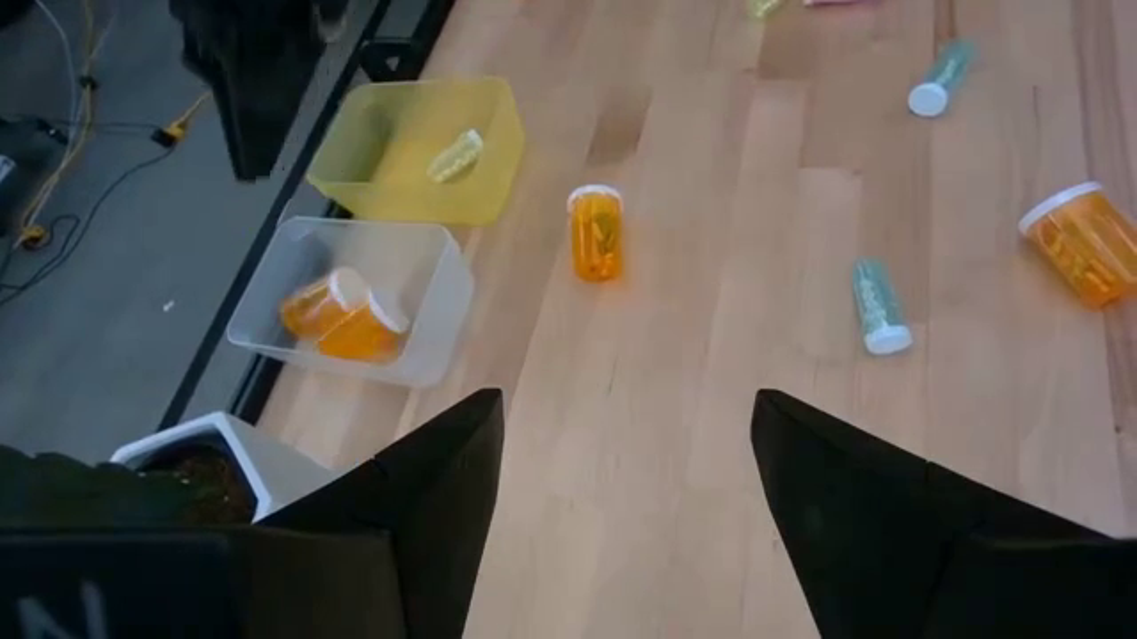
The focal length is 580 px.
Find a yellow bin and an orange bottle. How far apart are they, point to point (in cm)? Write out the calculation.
Yellow bin: pixel (400, 121), depth ≈ 61.3 cm
Orange bottle: pixel (594, 201), depth ≈ 46.6 cm
Offset in the image plane ≈ 23.4 cm
Depth offset = 61.3 - 46.6 = 14.7 cm
Total distance = √(offset in the image plane² + depth offset²) = √(23.4² + 14.7²) = 27.6 cm
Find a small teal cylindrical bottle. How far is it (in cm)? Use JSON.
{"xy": [885, 334], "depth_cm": 37.0}
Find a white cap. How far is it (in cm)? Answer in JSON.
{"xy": [1088, 187], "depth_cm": 34.9}
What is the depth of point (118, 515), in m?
0.257
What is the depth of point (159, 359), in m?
1.934
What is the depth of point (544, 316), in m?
0.475
